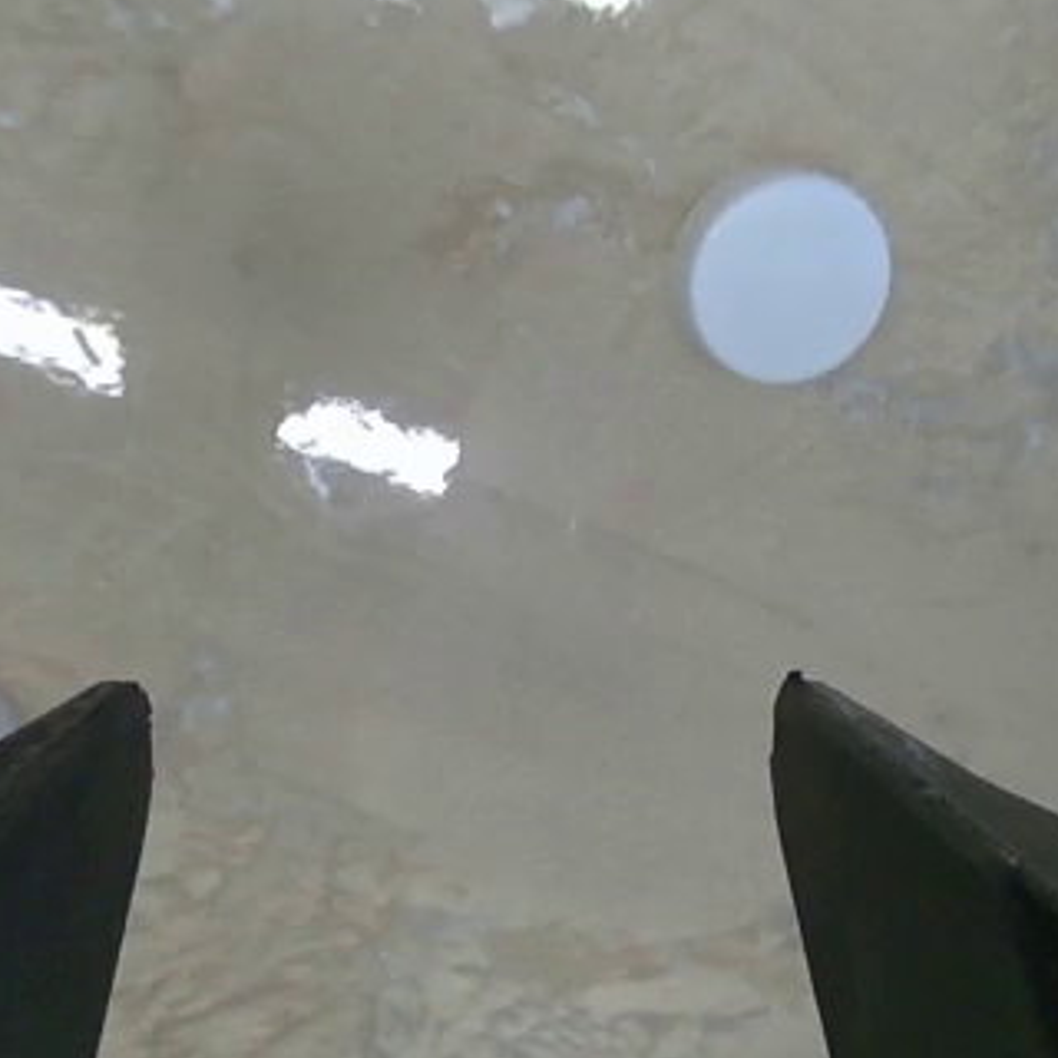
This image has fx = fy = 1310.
<question>Compared with the spot now at the image centre, does the white cap at (785, 256) slip out of the picture earlier or later when the camera turns right?</question>
<answer>later</answer>
<question>In normalised coordinates running from -1 at the right edge to +1 at the left edge, is the white cap at (785, 256)'s horizontal coordinate negative or positive?</question>
<answer>negative</answer>
